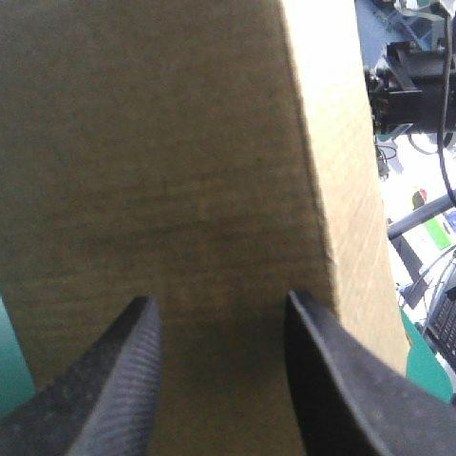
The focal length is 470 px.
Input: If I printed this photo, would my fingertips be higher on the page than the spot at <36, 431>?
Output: Yes.
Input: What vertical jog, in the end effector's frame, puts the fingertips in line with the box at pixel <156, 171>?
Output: 3.8 centimeters up.
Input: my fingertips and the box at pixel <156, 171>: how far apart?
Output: About 4.3 centimeters.
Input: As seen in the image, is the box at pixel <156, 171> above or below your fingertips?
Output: Above.
